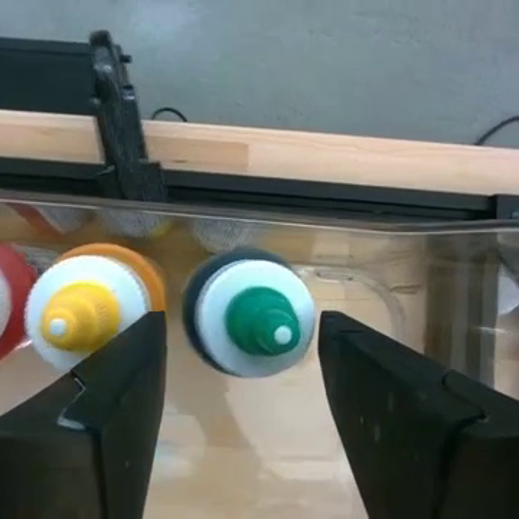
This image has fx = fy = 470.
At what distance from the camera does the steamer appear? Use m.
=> steamer not visible
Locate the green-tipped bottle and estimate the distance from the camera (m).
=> <248, 320>, 0.097 m
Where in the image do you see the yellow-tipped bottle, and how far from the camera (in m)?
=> <85, 302>, 0.095 m
